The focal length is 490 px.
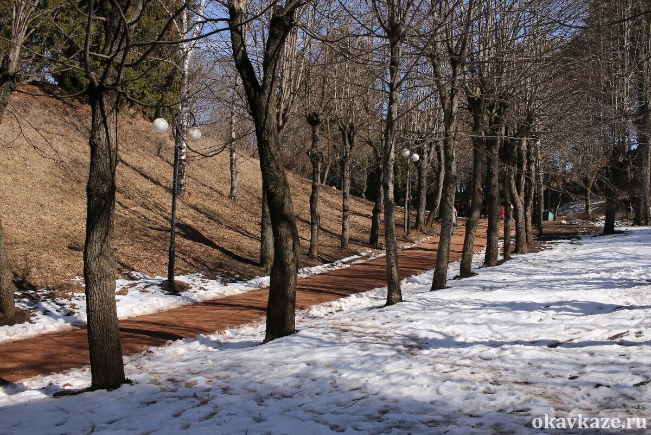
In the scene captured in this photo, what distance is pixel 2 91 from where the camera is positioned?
8445mm

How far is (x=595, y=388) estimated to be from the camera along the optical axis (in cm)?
438

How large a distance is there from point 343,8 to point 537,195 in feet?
76.3

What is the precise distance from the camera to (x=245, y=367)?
571 cm

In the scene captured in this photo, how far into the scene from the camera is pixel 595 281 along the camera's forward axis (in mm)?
10789

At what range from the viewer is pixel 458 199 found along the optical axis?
57.6 meters

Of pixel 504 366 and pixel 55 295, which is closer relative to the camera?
pixel 504 366

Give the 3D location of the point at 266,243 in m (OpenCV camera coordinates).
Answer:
(-1.92, 0.85, 15.89)

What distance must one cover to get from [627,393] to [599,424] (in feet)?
2.65

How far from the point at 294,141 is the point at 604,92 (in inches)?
1263

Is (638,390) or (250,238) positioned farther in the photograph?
(250,238)

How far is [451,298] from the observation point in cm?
979

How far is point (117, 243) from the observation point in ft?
48.1

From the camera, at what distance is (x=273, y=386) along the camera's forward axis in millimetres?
4941

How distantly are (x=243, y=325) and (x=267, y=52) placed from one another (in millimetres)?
5183

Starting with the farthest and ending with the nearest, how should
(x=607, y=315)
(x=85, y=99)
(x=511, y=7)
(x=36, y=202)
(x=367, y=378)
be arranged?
(x=85, y=99) → (x=36, y=202) → (x=511, y=7) → (x=607, y=315) → (x=367, y=378)

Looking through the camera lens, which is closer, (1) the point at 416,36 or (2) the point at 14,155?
(1) the point at 416,36

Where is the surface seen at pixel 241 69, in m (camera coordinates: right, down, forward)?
(-1.14, -2.01, 6.64)

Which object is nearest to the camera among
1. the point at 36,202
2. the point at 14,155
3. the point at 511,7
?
the point at 511,7

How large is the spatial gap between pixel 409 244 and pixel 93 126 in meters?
21.9

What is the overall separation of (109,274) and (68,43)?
3.86m

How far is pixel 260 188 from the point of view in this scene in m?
29.9

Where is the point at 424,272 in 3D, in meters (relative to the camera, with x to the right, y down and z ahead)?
(3.32, 1.83, 16.33)
